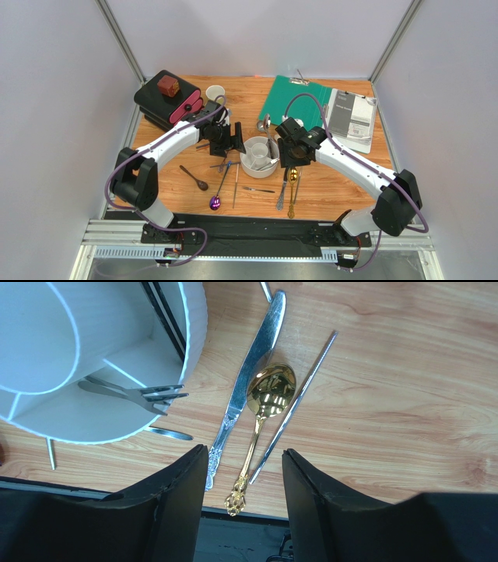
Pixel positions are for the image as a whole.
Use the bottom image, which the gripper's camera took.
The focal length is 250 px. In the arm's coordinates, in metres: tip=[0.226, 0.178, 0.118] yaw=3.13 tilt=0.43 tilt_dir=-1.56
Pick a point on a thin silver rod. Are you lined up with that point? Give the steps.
Thin silver rod: pixel (292, 407)
Spot straight below the gripper: (247, 397)
Gap right in the image ≈ 0.044 m
Gap up in the image ≈ -0.017 m
Image right, in the arm's axes = (cos(yaw), sin(yaw)) = (cos(3.13), sin(3.13)) = (-1.000, 0.012)
Image up, in the arm's axes = (-sin(yaw), cos(yaw)) = (-0.012, -1.000)
Move = gap right × image right + gap up × image up = 0.044 × (-1.000, 0.012) + (-0.017) × (-0.012, -1.000) = (-0.044, 0.018) m
New position = tip + move = (0.226, 0.178) + (-0.044, 0.018) = (0.182, 0.196) m
Distance to move = √((-0.044)² + 0.018²) = 0.048 m
Lined up (within 0.02 m)? 0.048 ≥ 0.02, so no
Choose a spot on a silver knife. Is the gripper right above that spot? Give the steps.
Silver knife: pixel (247, 379)
Spot straight below the gripper: (247, 397)
Gap right in the image ≈ 0.000 m
Gap up in the image ≈ 0.012 m
Image right, in the arm's axes = (cos(yaw), sin(yaw)) = (cos(3.13), sin(3.13)) = (-1.000, 0.012)
Image up, in the arm's axes = (-sin(yaw), cos(yaw)) = (-0.012, -1.000)
Move = gap right × image right + gap up × image up = 0.000 × (-1.000, 0.012) + 0.012 × (-0.012, -1.000) = (0.000, -0.012) m
New position = tip + move = (0.226, 0.178) + (0.000, -0.012) = (0.226, 0.166) m
Distance to move = √(0.000² + (-0.012)²) = 0.012 m
Lined up (within 0.02 m)? 0.012 < 0.02, so yes
